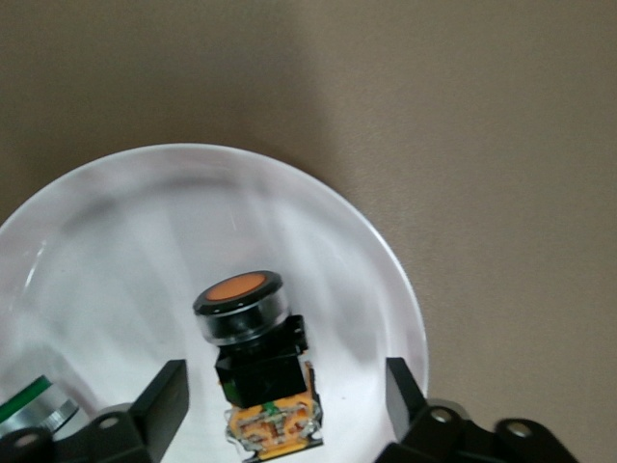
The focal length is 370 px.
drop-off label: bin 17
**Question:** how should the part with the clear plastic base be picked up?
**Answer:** gently, by its solid black body

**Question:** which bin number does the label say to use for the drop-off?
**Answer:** the label says to use bin 17.

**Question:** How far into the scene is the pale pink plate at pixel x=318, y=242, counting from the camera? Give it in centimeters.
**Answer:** 15.5 cm.

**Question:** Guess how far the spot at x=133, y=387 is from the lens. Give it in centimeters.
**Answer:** 16.3 cm.

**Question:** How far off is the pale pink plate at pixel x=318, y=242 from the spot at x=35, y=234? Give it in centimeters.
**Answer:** 11.1 cm.

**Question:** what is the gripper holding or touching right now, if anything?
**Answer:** nothing it seems

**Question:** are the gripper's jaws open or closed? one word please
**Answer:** open

